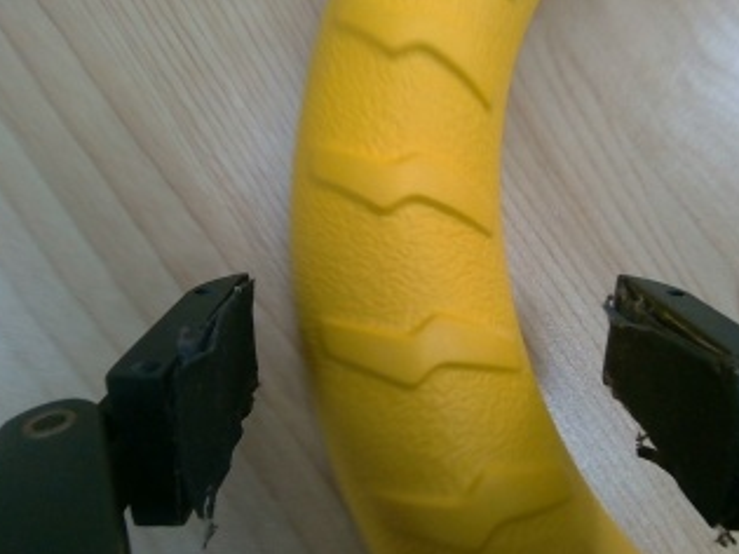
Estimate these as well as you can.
How far is the point at 116,343 from the point at 599,264, in centimetres? A rough figure will do. Format: JSON
Answer:
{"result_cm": 12}
Is the point at 636,69 more than 30 cm from where the picture was taken? Format: JSON
Answer:
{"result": false}
Give me the depth of the point at 695,88. Measure in centimetres. A rough figure will do. Format: JSON
Answer:
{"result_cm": 14}
Depth of the point at 116,343 from the viewer, in centimetres? A rough figure will do. Format: JSON
Answer:
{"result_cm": 11}
Ranking the point at 399,125 and the point at 571,315 by distance from the camera, which comes out farther? Format: JSON
Answer:
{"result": "point at 571,315"}
dist the point at 571,315 to the point at 399,125, in centimetres? A rough figure will do. Format: JSON
Answer:
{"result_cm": 7}
depth from camera for the point at 629,353
Measure in centimetres. A rough figure will do. Format: JSON
Answer:
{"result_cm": 9}
From where this photo was taken, how far away is the point at 599,264, in centimetres? A rough figure will do. Format: JSON
Answer:
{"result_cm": 13}
